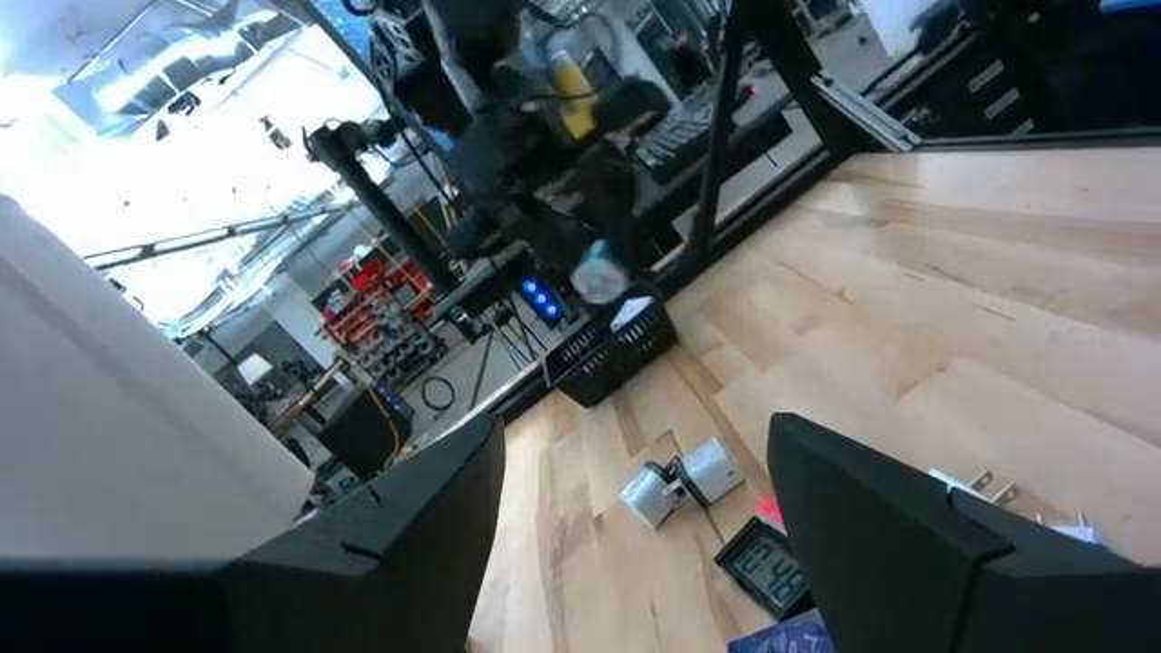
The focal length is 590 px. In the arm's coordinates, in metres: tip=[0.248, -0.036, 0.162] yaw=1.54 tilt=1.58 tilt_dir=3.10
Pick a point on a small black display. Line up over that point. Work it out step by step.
Small black display: pixel (755, 559)
Spot straight below the gripper: below the image
Gap right in the image ~ -0.038 m
Gap up in the image ~ 0.151 m
Image right, in the arm's axes = (cos(yaw), sin(yaw)) = (cos(1.54), sin(1.54)) = (0.031, 1.000)
Image up, in the arm's axes = (-sin(yaw), cos(yaw)) = (-1.000, 0.031)
Move = gap right * image right + gap up * image up = -0.038 * (0.031, 1.000) + 0.151 * (-1.000, 0.031) = (-0.152, -0.033) m
New position = tip + move = (0.248, -0.036) + (-0.152, -0.033) = (0.096, -0.069) m
Length of the move = sqrt((-0.152)**2 + (-0.033)**2) = 0.156 m
Lined up already (within 0.02 m)? 0.156 >= 0.02, so no
